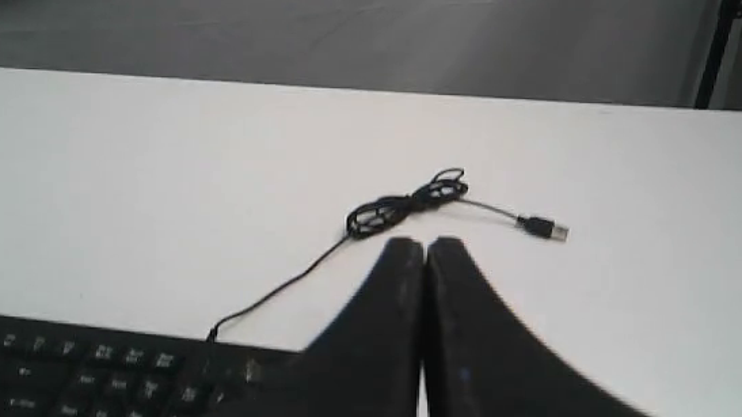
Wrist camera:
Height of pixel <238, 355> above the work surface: 1.8 cm
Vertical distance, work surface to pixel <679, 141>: 0.0 cm
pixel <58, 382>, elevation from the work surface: 2.0 cm
